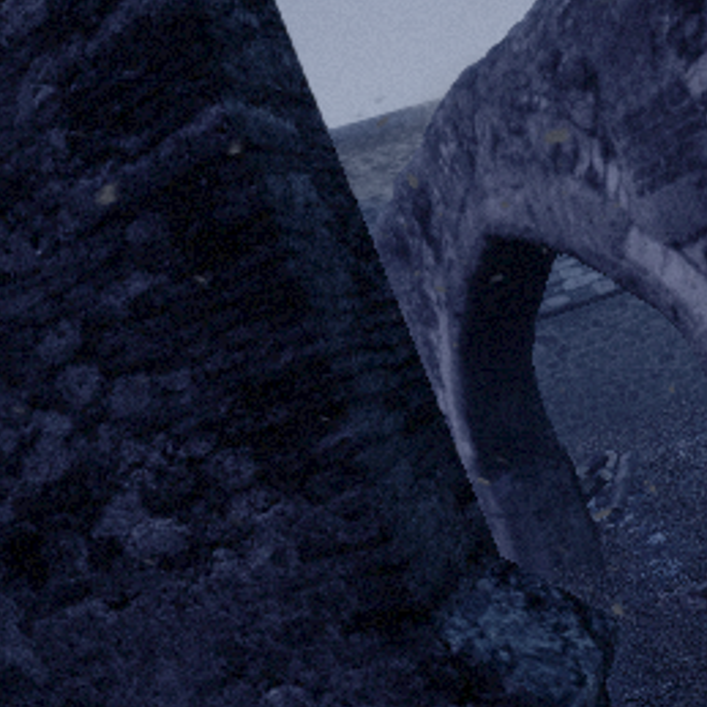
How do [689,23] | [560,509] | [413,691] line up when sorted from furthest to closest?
[560,509]
[689,23]
[413,691]

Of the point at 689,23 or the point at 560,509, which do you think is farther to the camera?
the point at 560,509

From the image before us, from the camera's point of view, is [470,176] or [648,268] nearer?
[648,268]

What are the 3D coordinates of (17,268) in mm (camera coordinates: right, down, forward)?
(-1043, -263, 2564)

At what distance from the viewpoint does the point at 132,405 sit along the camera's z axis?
97.0 inches

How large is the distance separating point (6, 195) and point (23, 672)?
5.01ft

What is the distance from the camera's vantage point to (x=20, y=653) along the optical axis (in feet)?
8.85

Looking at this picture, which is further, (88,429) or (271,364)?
(88,429)

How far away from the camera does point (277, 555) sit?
2.35 metres

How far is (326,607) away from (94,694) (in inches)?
34.1

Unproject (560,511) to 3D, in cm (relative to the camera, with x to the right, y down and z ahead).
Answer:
(200, 158, 925)

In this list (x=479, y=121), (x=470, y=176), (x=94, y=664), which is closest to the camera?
(x=94, y=664)

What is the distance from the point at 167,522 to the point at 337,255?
906 millimetres

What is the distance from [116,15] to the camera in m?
2.30

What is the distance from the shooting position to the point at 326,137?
2.76 m

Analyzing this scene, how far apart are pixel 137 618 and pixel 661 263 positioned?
3631 millimetres

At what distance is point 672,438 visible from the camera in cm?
1593

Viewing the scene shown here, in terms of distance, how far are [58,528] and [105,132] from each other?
3.95ft

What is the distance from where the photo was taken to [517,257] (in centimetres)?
765

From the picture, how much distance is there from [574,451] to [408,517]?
14.1 meters

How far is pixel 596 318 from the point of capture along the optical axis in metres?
17.7

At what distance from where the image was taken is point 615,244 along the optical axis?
213 inches

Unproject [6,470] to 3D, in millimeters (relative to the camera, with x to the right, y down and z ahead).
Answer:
(-1111, 373, 2650)
